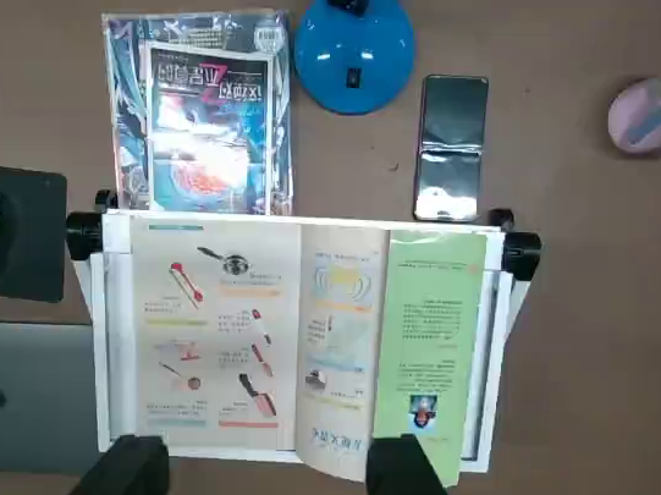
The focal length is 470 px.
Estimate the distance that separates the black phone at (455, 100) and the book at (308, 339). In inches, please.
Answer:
13.1
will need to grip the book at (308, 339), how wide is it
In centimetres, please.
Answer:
32.7
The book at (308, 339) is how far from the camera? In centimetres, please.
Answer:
46.2
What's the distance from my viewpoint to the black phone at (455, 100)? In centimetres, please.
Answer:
54.9
